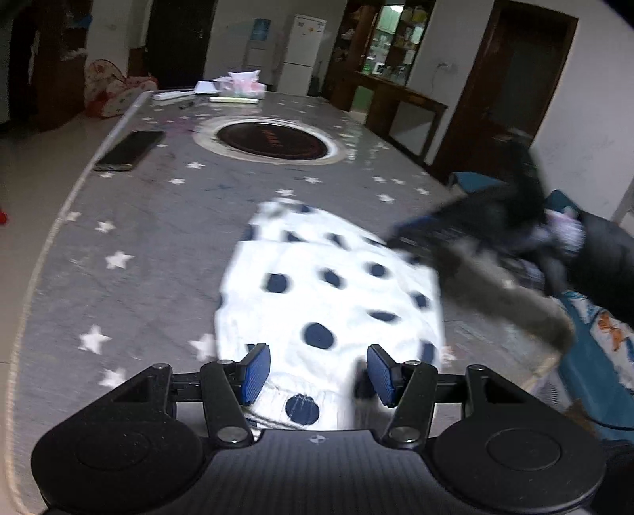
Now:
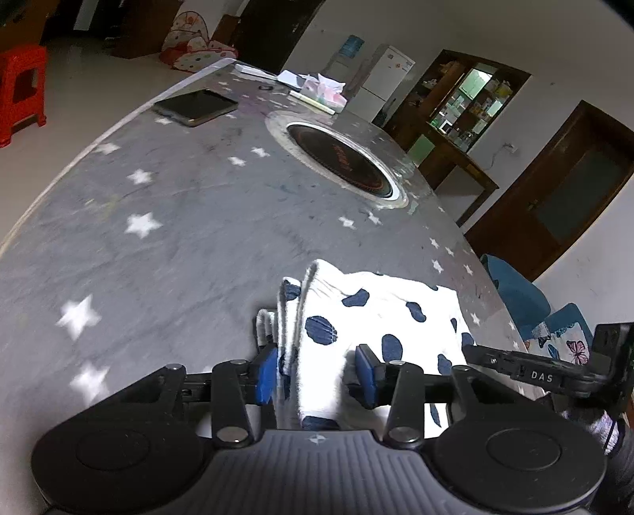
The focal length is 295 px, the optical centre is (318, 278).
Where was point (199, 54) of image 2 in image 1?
[121, 96]
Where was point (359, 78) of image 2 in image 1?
[280, 55]
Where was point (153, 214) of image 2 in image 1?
[122, 250]
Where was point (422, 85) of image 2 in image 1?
[342, 38]
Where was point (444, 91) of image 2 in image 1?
[364, 36]
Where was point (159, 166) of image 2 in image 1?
[115, 213]
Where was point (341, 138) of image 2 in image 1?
[269, 121]
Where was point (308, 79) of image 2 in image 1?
[222, 81]
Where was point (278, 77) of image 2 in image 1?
[196, 90]
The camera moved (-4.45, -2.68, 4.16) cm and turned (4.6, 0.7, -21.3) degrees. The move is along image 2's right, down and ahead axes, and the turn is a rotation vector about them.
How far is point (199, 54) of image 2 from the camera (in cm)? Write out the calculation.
In image 1: (121, 96)
Lens distortion: too large to triangulate
Estimated depth ≈ 229.3 cm
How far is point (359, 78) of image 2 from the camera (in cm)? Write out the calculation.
In image 1: (280, 55)
Lens distortion: too large to triangulate
Estimated depth ≈ 377.7 cm
